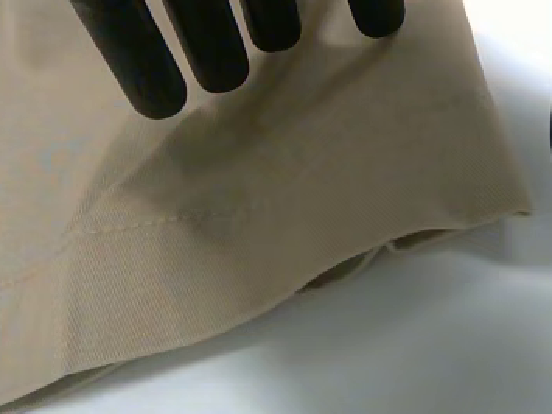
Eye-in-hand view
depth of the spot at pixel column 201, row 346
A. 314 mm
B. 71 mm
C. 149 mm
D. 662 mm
C.
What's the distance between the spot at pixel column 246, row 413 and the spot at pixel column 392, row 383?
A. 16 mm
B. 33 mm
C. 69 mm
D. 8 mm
B.
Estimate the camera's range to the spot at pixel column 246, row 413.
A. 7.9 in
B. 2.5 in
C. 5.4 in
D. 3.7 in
C.
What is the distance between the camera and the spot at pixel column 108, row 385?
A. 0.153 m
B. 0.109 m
A.
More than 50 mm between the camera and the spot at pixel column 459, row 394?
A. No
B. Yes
B.
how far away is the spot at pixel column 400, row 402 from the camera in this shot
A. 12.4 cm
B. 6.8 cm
A.
